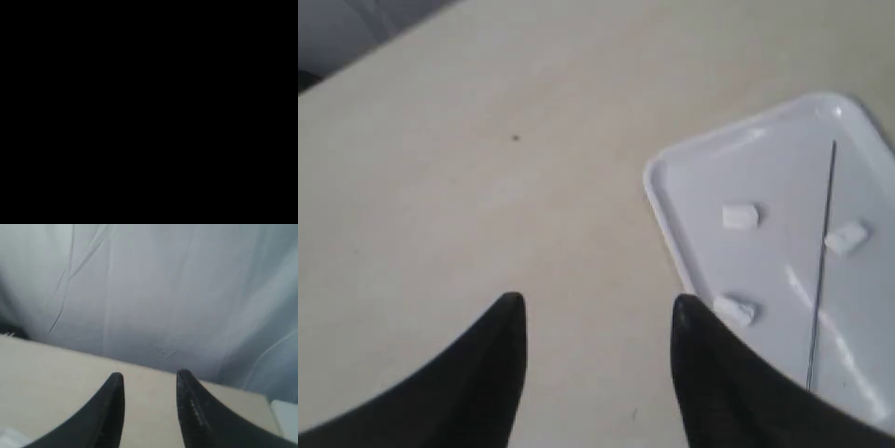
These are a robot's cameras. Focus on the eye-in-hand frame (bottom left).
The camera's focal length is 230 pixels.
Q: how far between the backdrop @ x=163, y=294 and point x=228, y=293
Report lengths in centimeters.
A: 21.1 centimeters.
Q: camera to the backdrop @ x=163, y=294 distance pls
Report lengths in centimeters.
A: 78.5 centimeters.
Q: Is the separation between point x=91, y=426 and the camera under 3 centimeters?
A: No.
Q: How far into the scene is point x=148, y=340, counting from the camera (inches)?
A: 35.0 inches.
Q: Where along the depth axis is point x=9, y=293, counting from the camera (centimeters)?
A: 92.4 centimeters.
